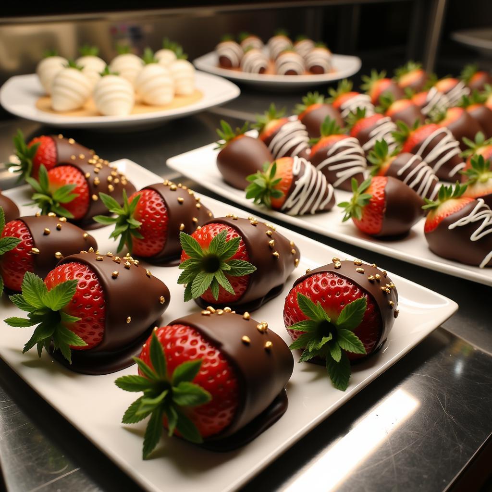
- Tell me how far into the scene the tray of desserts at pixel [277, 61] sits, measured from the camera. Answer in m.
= 1.032
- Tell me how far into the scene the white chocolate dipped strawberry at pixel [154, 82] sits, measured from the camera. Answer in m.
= 0.843
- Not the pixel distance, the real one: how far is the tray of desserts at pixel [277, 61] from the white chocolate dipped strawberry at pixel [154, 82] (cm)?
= 24.1
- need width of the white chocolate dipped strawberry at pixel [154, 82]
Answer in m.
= 0.040
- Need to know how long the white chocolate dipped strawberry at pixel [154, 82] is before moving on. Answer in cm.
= 6.1
